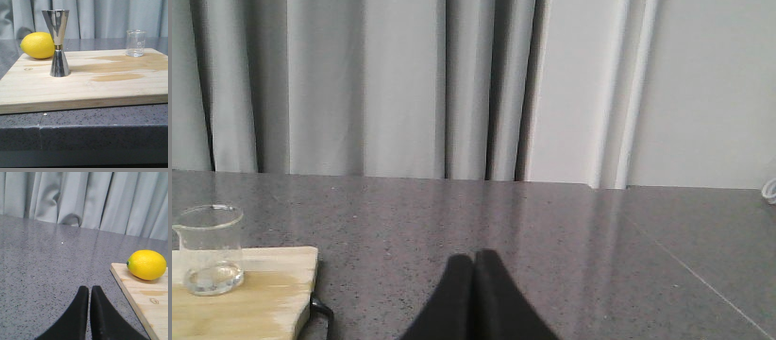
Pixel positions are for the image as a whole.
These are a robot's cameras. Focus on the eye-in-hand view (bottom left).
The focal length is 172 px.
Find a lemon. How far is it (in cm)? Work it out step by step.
Location: (146, 264)
Endpoints: (126, 265), (166, 265)
Apparent span = 166 - 126 = 40 px
Physical span ~ 8.2 cm
Depth = focal length * physical span / apparent span = 172 * 8.2 / 40 = 35.3 cm
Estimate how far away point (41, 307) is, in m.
0.274
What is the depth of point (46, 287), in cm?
32.2
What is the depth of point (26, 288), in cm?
30.8
